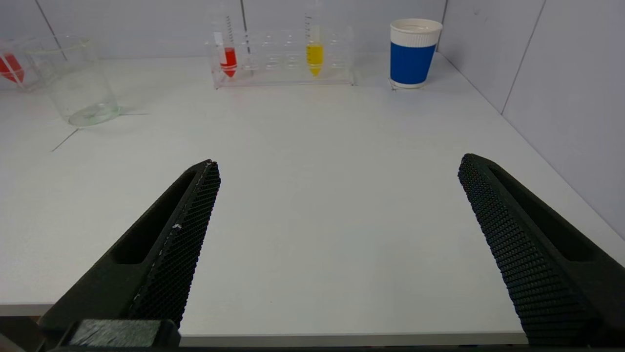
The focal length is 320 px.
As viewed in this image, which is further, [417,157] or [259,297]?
[417,157]

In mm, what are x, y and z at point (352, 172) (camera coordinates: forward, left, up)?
(354, -42, 9)

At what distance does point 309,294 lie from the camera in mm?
240

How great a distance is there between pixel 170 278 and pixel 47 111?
572 millimetres

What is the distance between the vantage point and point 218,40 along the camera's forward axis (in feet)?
1.628

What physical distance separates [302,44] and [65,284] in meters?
0.577

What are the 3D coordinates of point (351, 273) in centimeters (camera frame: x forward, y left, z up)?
(25.3, -2.9, -7.4)

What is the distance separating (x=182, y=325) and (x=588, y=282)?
0.760 feet

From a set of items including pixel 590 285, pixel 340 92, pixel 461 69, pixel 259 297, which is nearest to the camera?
pixel 590 285

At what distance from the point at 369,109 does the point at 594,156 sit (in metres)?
0.265

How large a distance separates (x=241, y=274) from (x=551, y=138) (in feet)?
1.174

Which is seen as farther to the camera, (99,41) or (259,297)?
(99,41)

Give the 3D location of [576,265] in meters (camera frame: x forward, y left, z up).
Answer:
(0.073, -0.061, -0.020)

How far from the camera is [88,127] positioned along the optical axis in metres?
0.449

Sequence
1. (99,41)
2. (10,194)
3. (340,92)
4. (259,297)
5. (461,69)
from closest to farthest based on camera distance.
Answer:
(259,297) → (10,194) → (340,92) → (461,69) → (99,41)

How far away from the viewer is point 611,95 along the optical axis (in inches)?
10.87

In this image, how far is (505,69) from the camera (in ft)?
1.407

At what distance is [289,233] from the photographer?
0.287 m

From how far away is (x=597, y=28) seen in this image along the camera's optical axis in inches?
11.31

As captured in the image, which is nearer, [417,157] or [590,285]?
[590,285]

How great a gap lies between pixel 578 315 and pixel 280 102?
0.466m

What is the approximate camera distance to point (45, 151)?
0.403 metres

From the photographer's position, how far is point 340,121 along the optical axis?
1.461 feet
